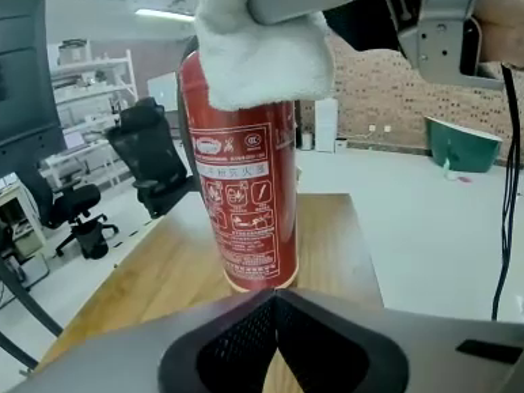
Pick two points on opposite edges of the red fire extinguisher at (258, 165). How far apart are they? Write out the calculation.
Actual size: about 10.9 cm
Edge pixels: (198, 174), (294, 161)
Size in the image = sqrt((294 - 198)^2 + (174 - 161)^2) = 97 px
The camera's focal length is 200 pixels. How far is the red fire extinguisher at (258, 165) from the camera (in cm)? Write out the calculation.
Distance = focal length * actual size / size in the image = 200 * 10.9 / 97 = 22.5 cm
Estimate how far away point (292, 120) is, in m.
0.223
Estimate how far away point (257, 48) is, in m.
0.131
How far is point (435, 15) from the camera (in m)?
0.069
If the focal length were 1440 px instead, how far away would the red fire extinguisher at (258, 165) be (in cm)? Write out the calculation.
Distance = focal length * actual size / size in the image = 1440 * 10.9 / 97 = 161.8 cm
